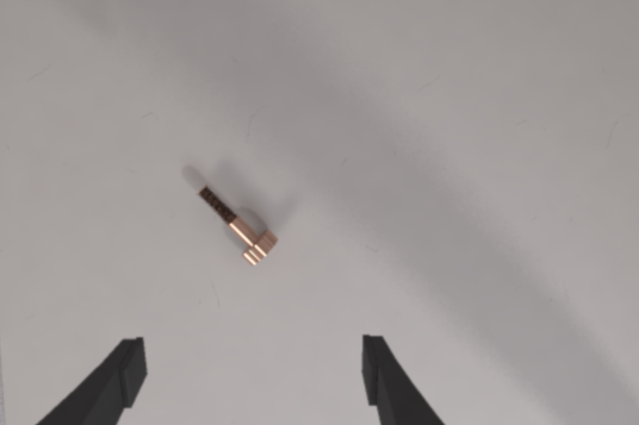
Distance from the jaw tips to the bolt along the approach axis? Measure in cm.
About 14.4 cm.
Along the line the hand is pointing, how far ahead of the fingertips does the surface at column 86, row 337 lie? Measure in cm.
About 14.1 cm.
What's the sideways correction so the jaws line up with the surface at column 609, row 60? Measure in cm.
Right 22.0 cm.
Tell me the sideways offset of the bolt relative to the end effector. Measure in cm.
Left 1.9 cm.
How far should the hand move laterally to line up with the surface at column 86, row 337? Measure in cm.
Left 12.2 cm.
Tell me the sideways distance I'd have to cover to line up with the surface at column 473, row 216. Measure in cm.
Right 13.3 cm.
